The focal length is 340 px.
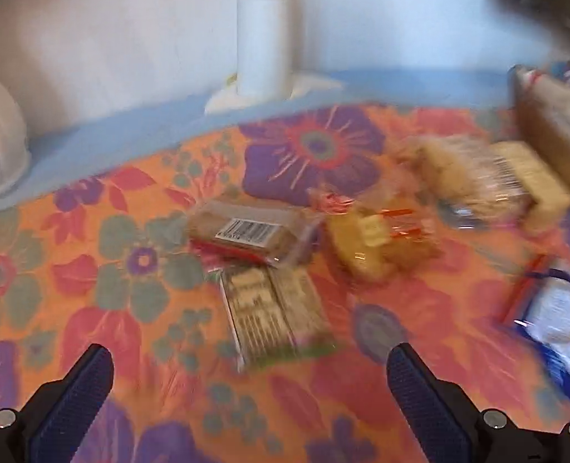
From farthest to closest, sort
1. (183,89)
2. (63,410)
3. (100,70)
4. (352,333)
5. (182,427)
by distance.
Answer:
(183,89)
(100,70)
(352,333)
(182,427)
(63,410)

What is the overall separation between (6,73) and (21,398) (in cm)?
28.8

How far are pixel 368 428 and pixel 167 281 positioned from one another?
0.129 m

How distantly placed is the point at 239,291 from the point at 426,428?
107 millimetres

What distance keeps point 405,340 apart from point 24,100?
14.93 inches

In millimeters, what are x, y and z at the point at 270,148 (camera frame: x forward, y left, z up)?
(234, 9, 58)

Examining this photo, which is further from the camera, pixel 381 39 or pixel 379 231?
pixel 381 39

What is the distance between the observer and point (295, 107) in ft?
0.864

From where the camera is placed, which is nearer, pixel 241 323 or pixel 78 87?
pixel 241 323

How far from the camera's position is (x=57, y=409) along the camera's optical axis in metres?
0.060

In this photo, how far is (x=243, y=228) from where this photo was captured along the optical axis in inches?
7.08

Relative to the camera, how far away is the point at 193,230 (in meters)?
0.192

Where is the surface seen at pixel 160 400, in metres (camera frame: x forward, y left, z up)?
(0.137, 0.057, -0.078)

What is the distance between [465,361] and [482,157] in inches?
5.63

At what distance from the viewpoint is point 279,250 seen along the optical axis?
0.544 feet

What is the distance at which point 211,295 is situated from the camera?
0.176 m

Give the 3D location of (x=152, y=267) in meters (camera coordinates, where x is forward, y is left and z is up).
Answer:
(0.184, 0.075, -0.020)

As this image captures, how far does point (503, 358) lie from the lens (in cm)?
16.0

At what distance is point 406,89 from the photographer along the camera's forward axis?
37.3 cm

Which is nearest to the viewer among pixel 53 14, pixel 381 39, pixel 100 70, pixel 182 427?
pixel 182 427

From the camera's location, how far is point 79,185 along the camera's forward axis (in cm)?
21.7

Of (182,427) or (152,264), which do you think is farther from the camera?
(152,264)

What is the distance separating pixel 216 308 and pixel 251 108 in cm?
16.2
